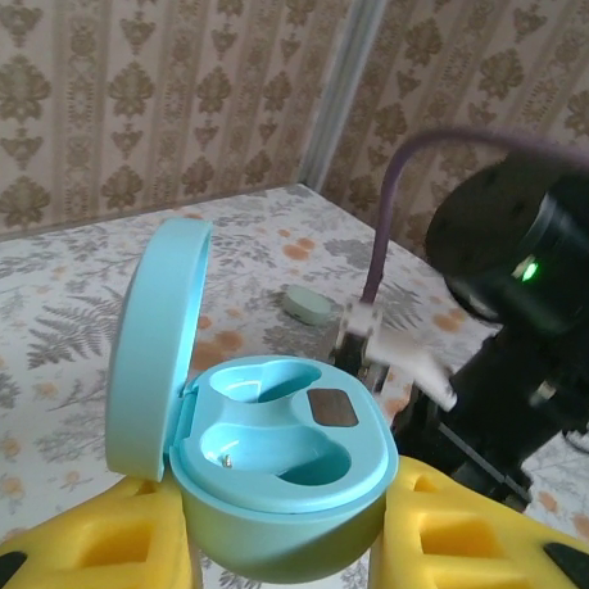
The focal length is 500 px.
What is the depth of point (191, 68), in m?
0.685
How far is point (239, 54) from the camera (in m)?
0.730
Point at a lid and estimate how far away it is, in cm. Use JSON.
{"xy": [158, 345], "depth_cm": 6.4}
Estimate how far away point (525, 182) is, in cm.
19.6
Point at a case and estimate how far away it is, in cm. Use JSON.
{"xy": [282, 508], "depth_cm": 7.1}
